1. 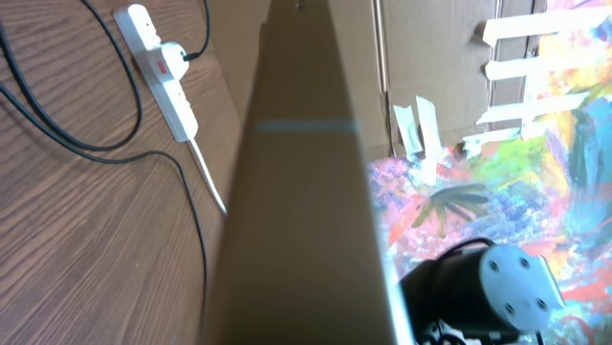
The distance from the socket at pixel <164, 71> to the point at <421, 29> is 68.6 cm.
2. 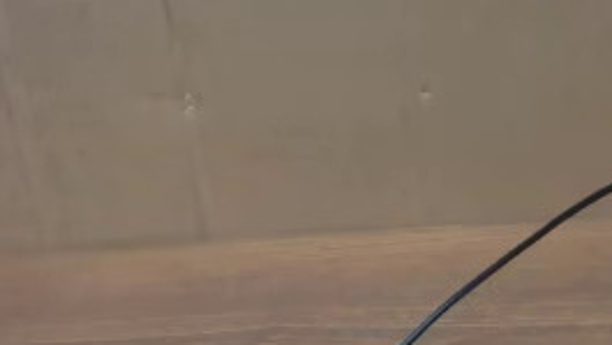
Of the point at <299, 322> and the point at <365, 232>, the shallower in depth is the point at <299, 322>.
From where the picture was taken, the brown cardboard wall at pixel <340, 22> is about 58.6 cm away.
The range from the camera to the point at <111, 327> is 53.0 cm.
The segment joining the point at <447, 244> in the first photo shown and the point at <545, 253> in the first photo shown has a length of 46.0 cm.
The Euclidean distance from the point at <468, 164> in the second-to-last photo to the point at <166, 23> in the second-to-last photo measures 99.0 cm.
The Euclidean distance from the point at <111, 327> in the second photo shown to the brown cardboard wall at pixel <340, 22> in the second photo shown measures 28.0 cm.
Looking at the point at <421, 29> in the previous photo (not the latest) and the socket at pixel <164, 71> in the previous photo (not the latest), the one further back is the point at <421, 29> in the previous photo (not the latest).
